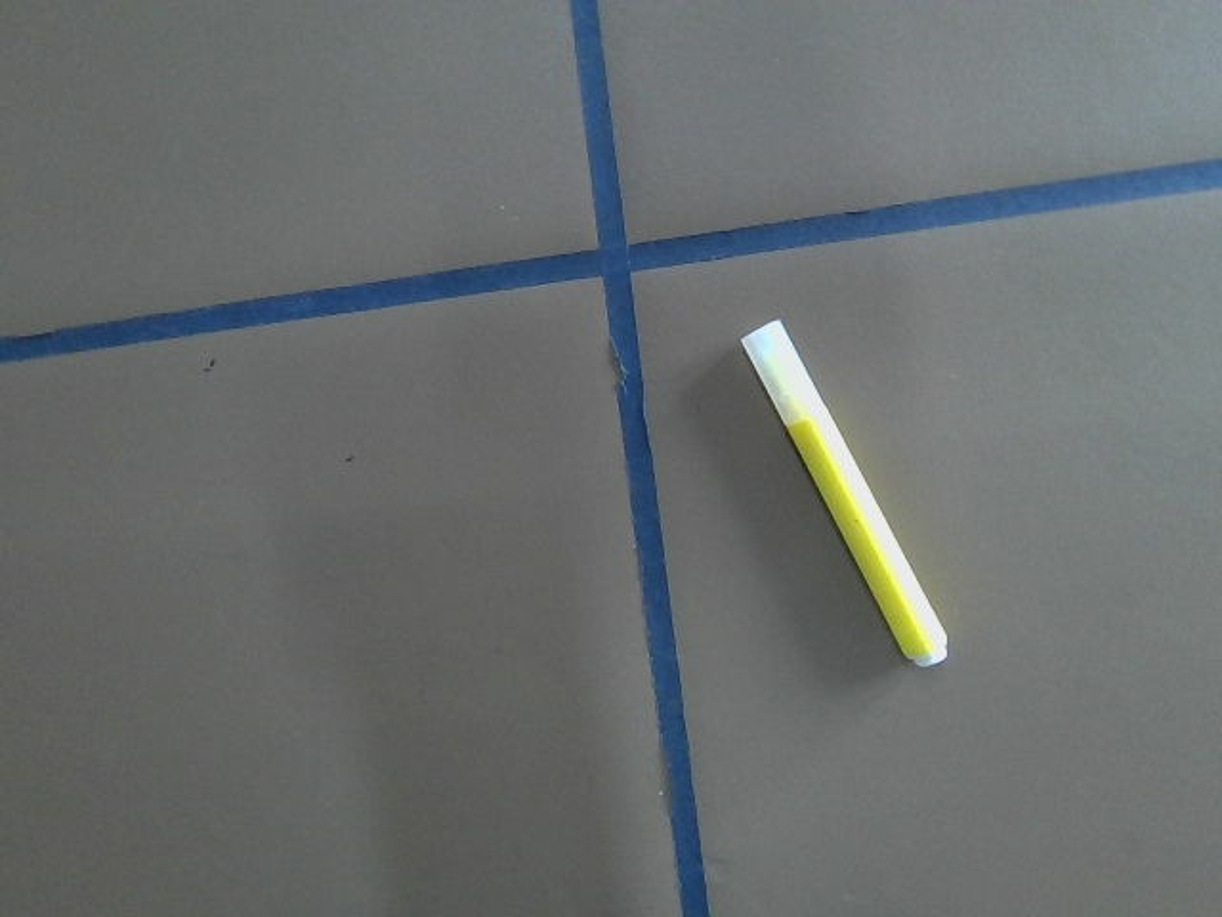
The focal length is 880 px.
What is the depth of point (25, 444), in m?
0.34
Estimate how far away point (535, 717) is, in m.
0.33
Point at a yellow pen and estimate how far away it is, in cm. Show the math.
Pixel: (919, 631)
Endpoints: (761, 329), (934, 663)
Size in pixels = sqrt((934 - 761)^2 + (663 - 329)^2) = 376 px
Physical size: about 13.2 cm
Distance from the camera = focal length * physical size / size in pixels = 880 * 13.2 / 376 = 30.9 cm
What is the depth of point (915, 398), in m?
0.32
